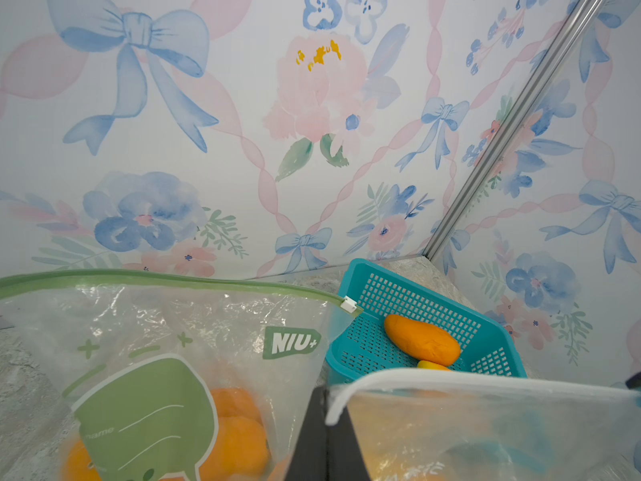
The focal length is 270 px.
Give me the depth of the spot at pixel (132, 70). 12.4 inches
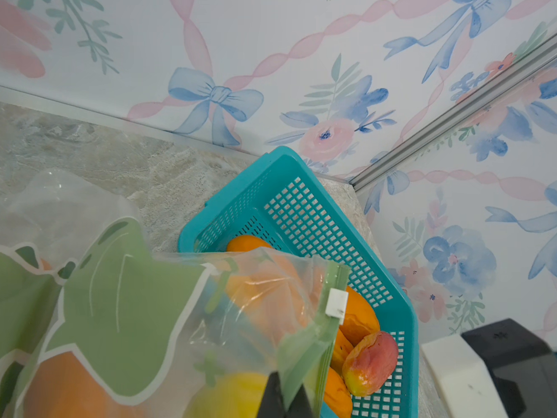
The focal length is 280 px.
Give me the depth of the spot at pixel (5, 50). 11.7 inches
